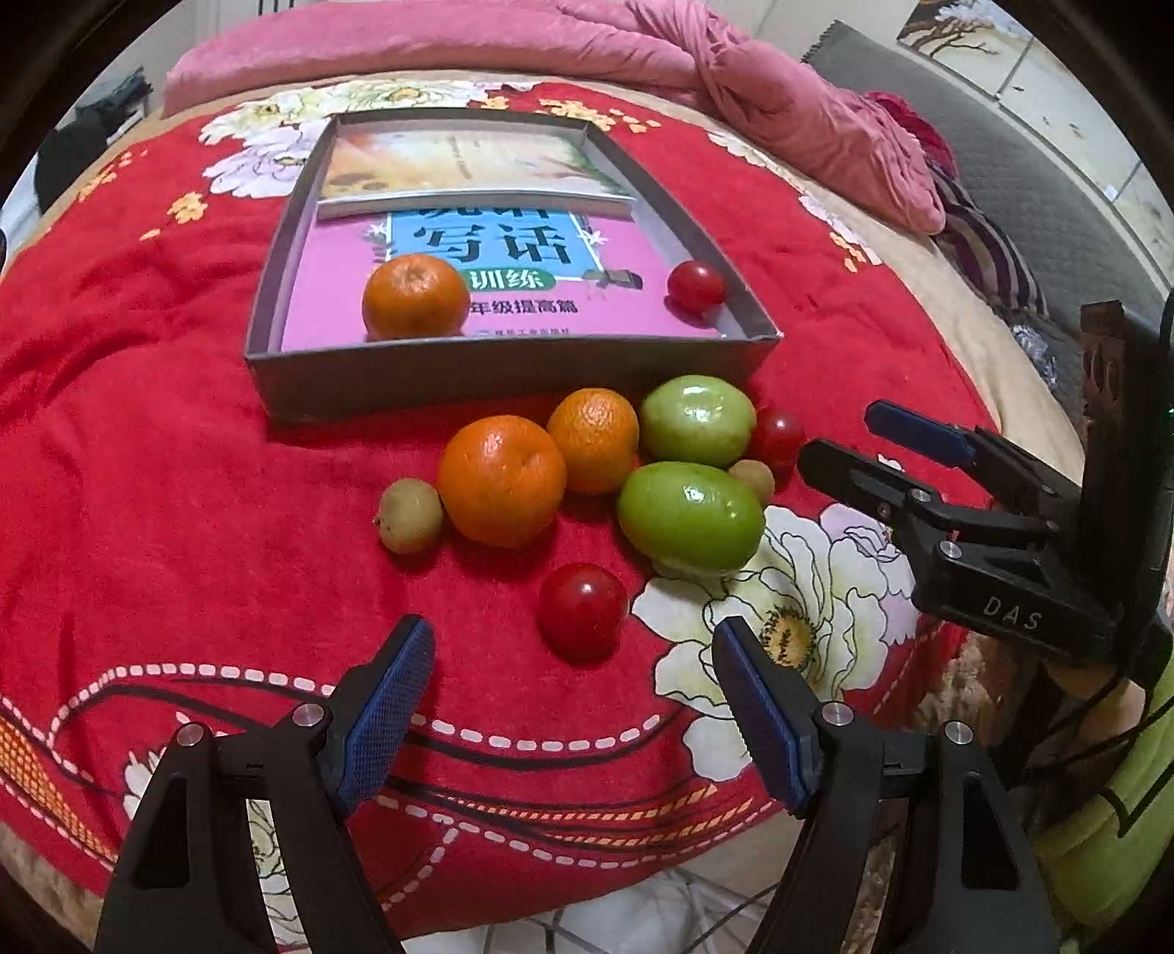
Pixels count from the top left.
1. Reading the objects left to right like words in a sentence, does the red tomato at (695, 287) come after or before the orange at (415, 296)?
after
2. If I'm looking into the lens and want the orange at (415, 296) moved next to the red tomato at (695, 287), do I move it to my left or right?
left
